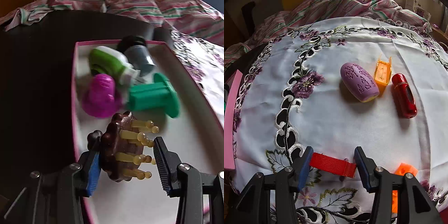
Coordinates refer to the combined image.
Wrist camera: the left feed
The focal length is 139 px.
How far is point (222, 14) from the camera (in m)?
0.66
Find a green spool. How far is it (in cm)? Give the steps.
Pixel: (153, 98)
Edges: (128, 89), (178, 97)
Apparent size = √((178 - 128)² + (97 - 89)²) = 51 px
Actual size ≈ 6.6 cm
Distance from the camera = focal length · actual size / apparent size = 139 · 6.6 / 51 = 18.0 cm
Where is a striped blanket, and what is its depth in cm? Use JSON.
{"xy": [130, 4], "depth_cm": 53.8}
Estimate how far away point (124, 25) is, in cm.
38.8
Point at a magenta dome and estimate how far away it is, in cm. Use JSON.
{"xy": [101, 95], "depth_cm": 16.6}
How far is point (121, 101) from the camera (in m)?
0.20
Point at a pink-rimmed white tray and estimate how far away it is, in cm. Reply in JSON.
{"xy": [209, 108], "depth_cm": 18.8}
